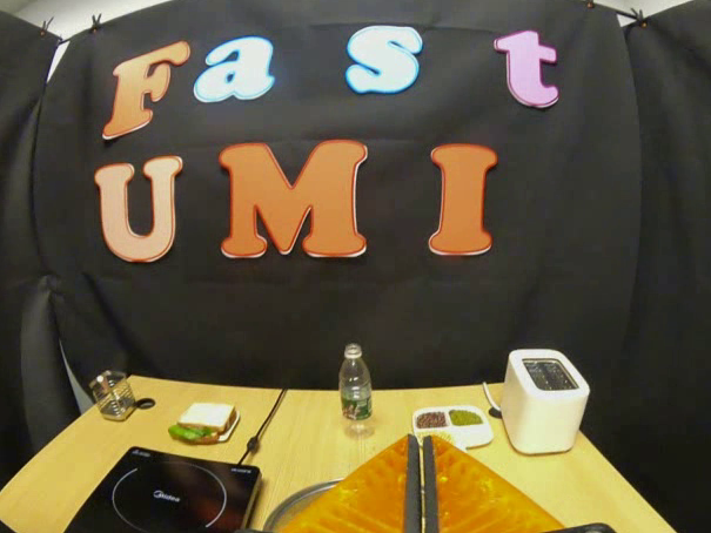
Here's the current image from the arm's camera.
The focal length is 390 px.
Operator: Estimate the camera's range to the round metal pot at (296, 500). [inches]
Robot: Looks like 17.6in.
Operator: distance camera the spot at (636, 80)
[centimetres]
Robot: The spot at (636, 80) sits about 77.5cm away.
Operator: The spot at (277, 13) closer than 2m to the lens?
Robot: Yes.
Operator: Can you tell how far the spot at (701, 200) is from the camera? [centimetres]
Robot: I'd say 60.5cm.
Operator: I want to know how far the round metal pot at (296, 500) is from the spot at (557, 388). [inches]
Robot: That's roughly 17.7in.
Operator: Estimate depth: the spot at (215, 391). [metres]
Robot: The depth is 0.841m.
